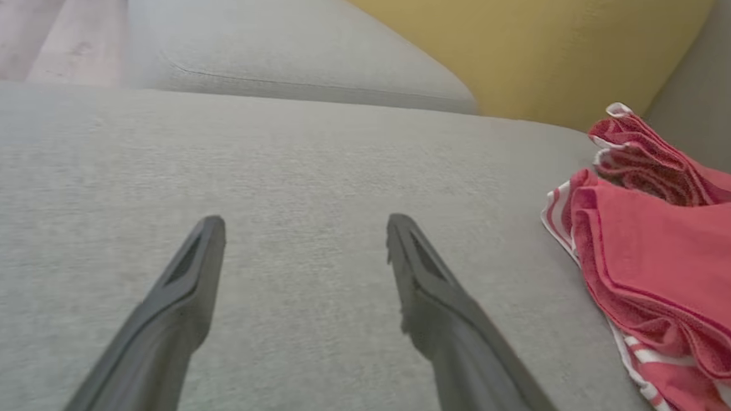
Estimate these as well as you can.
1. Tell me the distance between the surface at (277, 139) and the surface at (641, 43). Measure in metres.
That's roughly 0.683 m.
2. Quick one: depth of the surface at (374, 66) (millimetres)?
Somewhere near 635 mm.
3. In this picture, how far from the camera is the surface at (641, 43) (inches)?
27.6 in or so.
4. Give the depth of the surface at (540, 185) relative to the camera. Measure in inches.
Roughly 14.2 in from the viewpoint.
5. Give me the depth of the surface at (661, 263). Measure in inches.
The camera is 10.1 in from the surface at (661, 263).
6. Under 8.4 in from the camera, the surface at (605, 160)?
No
